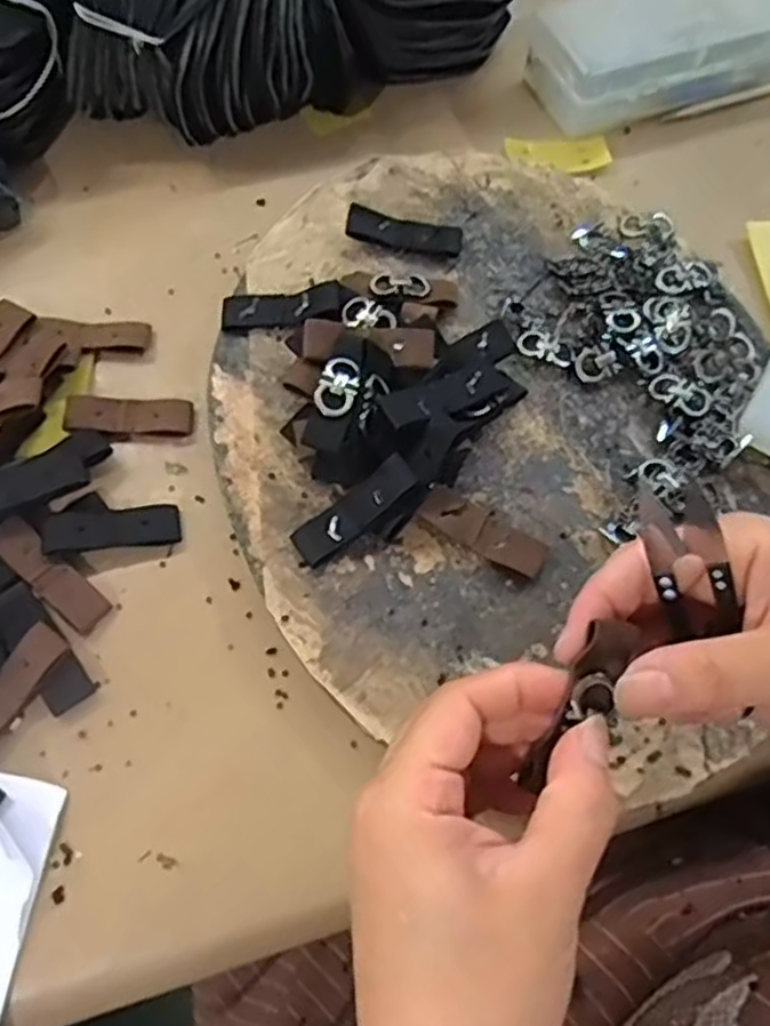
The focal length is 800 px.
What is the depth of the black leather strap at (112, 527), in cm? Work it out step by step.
Edges: (41, 535), (181, 525)
True span ≈ 6.6 cm
Span in pixels = √((181 − 41)² + (535 − 525)²) = 140 px
Distance = focal length × true span ÷ span in pixels = 800 × 6.6 ÷ 140 = 37.7 cm
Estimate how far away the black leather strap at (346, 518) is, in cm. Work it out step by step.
Edges: (299, 555), (410, 469)
True span ≈ 6.4 cm
Span in pixels = √((410 − 299)² + (555 − 469)²) = 140 px
Distance = focal length × true span ÷ span in pixels = 800 × 6.4 ÷ 140 = 36.6 cm
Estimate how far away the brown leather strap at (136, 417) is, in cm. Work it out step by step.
Edges: (64, 416), (194, 421)
True span ≈ 6.5 cm
Span in pixels = √((194 − 64)² + (421 − 416)²) = 130 px
Distance = focal length × true span ÷ span in pixels = 800 × 6.5 ÷ 130 = 40.0 cm
